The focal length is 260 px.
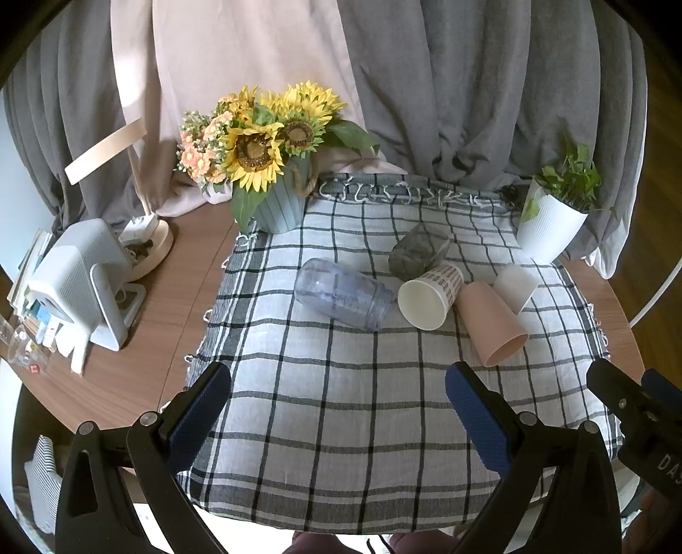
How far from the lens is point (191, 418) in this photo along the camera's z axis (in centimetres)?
6.9

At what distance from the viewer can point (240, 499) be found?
0.21m

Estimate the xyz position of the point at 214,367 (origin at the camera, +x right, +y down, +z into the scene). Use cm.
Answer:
(-4.8, 3.1, 9.2)

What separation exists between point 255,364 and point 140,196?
20.44 inches

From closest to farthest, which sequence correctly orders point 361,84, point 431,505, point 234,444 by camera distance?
point 431,505, point 234,444, point 361,84

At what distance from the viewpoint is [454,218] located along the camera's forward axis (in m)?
0.53

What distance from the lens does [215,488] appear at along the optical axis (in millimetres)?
216

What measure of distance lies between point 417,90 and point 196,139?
381 millimetres

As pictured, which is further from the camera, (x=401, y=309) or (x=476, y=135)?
(x=476, y=135)

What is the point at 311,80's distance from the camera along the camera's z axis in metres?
0.37

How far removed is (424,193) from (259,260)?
38.7 centimetres

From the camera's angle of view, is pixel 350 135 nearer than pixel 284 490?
No

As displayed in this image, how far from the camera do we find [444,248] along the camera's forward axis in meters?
0.41

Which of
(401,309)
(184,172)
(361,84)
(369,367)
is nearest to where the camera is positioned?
(369,367)

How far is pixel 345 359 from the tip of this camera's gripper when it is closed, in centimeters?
20.9

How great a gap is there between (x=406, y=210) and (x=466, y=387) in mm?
506

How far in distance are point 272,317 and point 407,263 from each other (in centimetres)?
21.5

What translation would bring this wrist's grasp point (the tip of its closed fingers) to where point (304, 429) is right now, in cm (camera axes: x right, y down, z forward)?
(-3.9, 12.8, 14.2)

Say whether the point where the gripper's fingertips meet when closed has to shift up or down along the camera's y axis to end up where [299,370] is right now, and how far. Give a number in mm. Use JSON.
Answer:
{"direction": "down", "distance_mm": 69}

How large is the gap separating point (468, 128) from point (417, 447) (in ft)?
1.91

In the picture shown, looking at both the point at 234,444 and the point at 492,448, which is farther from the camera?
the point at 234,444

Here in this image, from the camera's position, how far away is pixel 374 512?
0.21 m

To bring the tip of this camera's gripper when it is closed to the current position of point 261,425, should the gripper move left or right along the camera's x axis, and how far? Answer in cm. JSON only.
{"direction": "left", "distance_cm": 9.1}

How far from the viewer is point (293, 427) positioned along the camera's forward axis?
27.4 cm

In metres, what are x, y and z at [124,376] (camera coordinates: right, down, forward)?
(-0.348, 0.141, 0.303)

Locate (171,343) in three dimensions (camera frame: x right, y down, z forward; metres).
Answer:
(-0.261, 0.085, 0.347)

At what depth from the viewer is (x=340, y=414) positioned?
0.28 metres
